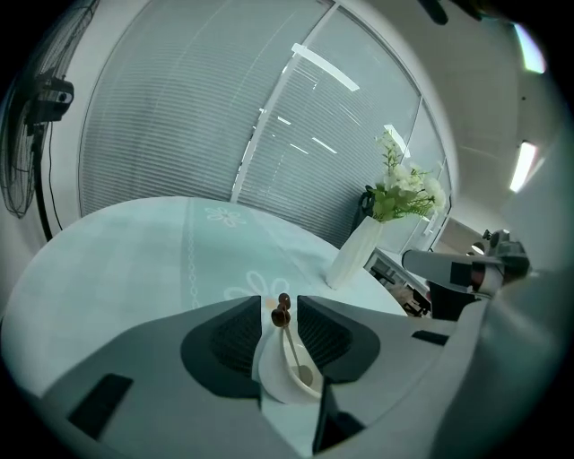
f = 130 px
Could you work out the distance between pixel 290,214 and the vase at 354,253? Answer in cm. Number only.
54.9
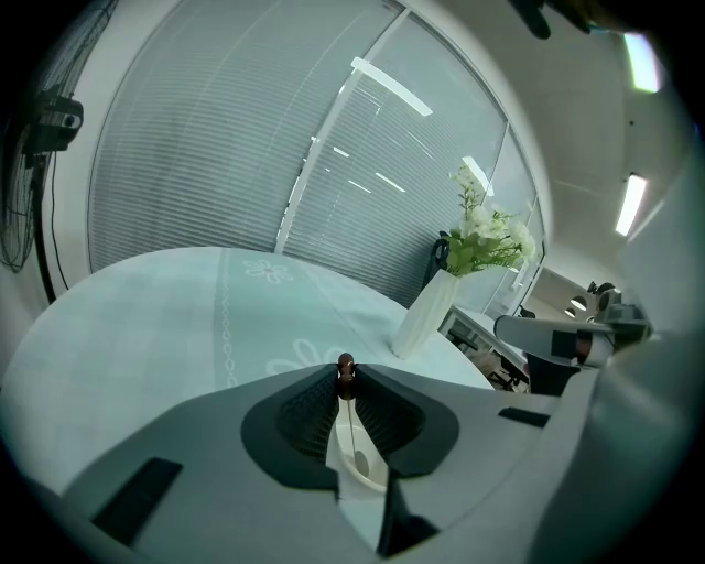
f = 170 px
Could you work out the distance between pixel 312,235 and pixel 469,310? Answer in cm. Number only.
172.5
